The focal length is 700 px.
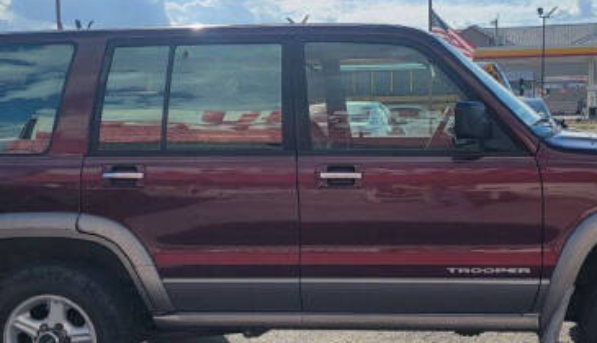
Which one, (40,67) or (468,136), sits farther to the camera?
(40,67)

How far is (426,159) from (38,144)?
200 cm

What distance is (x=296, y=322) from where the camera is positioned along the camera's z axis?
142 inches

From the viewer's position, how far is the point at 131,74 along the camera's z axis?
3.77 m

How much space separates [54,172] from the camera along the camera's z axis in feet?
12.1

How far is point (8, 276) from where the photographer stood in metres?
3.82

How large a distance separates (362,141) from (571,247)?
3.74ft

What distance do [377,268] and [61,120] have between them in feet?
5.92

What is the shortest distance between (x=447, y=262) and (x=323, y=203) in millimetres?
672

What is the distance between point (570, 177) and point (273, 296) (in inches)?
61.9

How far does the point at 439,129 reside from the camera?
11.4 ft

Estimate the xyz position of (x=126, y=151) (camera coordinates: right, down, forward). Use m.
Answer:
(-0.87, -0.11, 3.70)

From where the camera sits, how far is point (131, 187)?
3.62m

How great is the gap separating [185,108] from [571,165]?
1.95 metres

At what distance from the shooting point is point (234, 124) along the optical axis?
11.9 ft

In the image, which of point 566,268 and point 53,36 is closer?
point 566,268

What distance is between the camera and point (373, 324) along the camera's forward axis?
3.54 metres

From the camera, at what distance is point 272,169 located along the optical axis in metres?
3.50

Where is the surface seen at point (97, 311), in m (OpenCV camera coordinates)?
(-1.01, 0.71, 3.69)

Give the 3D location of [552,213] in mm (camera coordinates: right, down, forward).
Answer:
(1215, 201, 3275)
